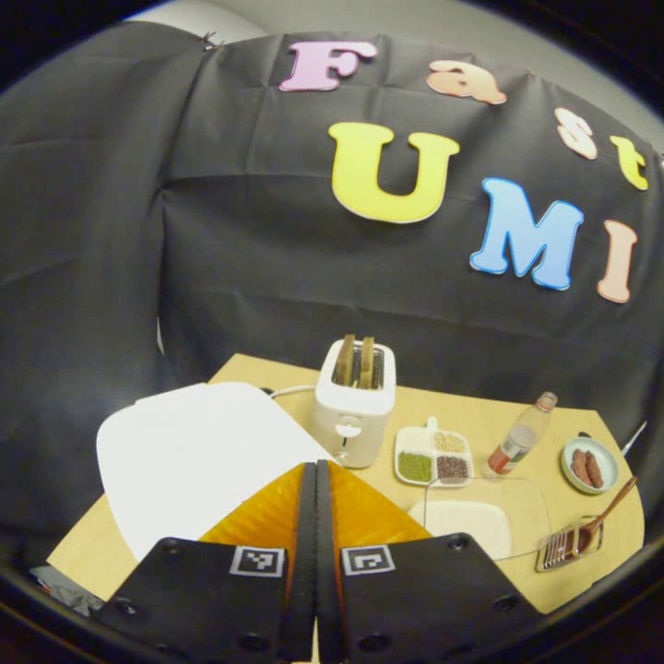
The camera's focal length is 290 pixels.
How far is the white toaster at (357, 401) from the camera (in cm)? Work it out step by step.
Real size ≈ 13.4 cm
Opposite edges: (315, 389), (390, 411)
Size in pixels = sqrt((390 - 315)^2 + (411 - 389)^2) = 78 px
Distance = focal length * real size / size in pixels = 290 * 13.4 / 78 = 49.8 cm
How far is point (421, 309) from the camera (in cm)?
80.8
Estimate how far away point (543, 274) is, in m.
0.664
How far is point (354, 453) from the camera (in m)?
0.520
